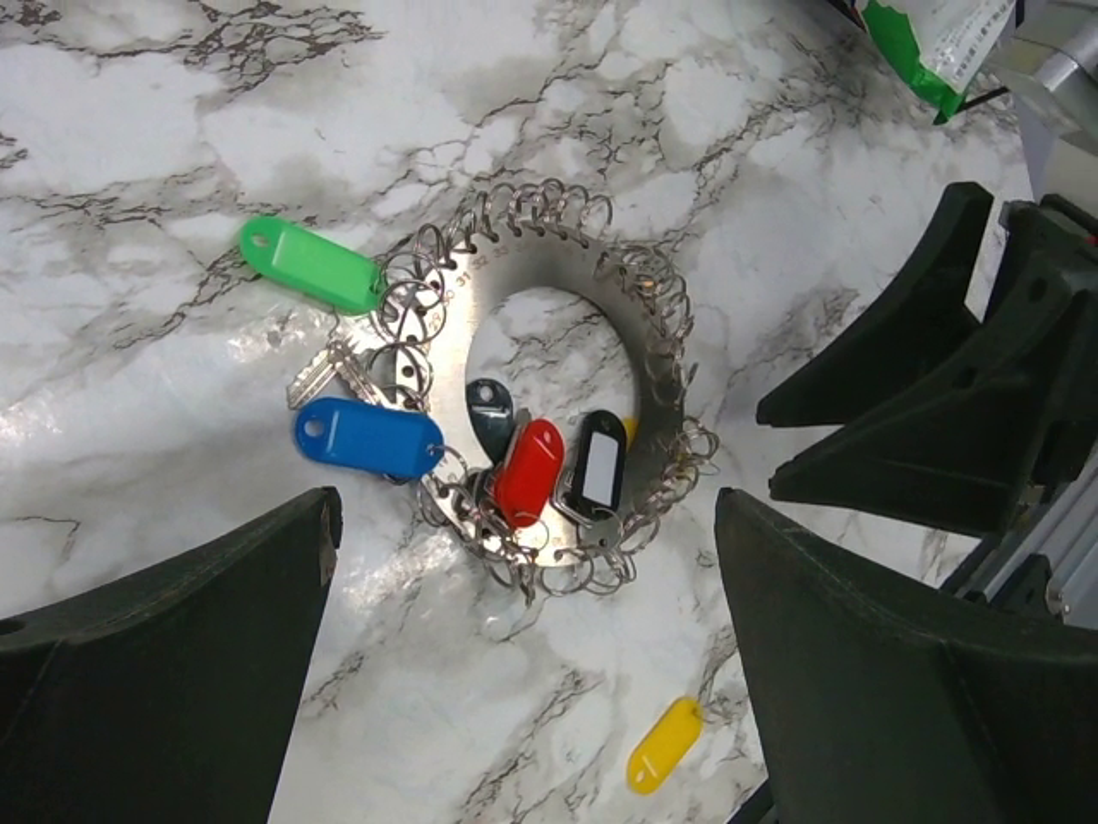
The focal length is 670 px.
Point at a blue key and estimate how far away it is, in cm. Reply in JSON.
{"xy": [345, 433], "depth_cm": 22.0}
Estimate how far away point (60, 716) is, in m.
0.066
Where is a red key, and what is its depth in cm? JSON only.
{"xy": [527, 476], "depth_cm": 25.3}
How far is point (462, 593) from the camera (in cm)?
25.2
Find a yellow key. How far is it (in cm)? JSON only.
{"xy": [676, 730], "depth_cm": 30.7}
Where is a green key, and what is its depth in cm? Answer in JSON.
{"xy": [292, 256], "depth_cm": 21.5}
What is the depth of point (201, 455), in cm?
20.5
